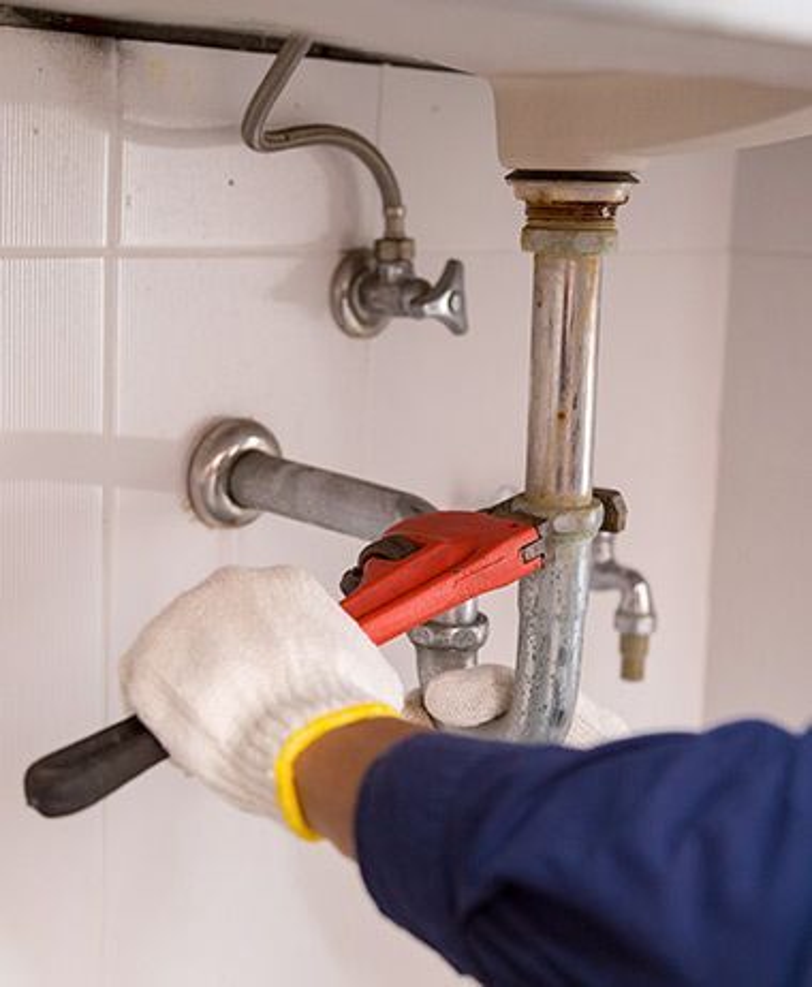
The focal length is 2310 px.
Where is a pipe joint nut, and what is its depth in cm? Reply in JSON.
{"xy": [451, 635], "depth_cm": 121.7}
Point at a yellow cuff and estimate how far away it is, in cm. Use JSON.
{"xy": [302, 746], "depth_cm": 93.1}
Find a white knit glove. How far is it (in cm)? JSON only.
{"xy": [255, 682], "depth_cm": 95.3}
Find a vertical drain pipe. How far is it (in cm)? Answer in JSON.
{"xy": [563, 436], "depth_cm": 119.0}
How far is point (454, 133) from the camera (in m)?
1.42
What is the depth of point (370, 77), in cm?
134.6
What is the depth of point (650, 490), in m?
1.66
